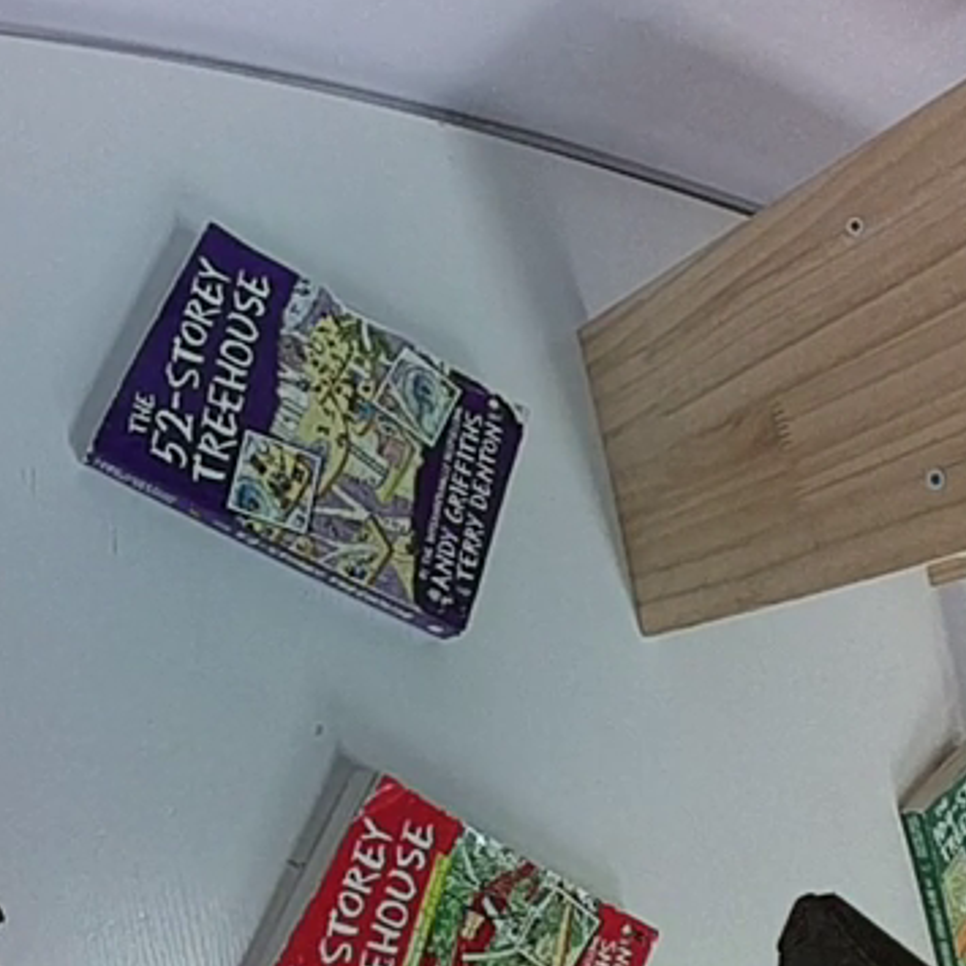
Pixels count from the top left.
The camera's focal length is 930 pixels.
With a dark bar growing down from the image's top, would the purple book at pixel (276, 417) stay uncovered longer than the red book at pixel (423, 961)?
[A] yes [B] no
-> B
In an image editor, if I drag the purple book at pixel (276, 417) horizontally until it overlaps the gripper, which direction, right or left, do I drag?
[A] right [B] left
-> A
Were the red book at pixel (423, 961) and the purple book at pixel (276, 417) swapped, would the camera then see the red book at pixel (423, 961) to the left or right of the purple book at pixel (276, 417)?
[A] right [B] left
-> B
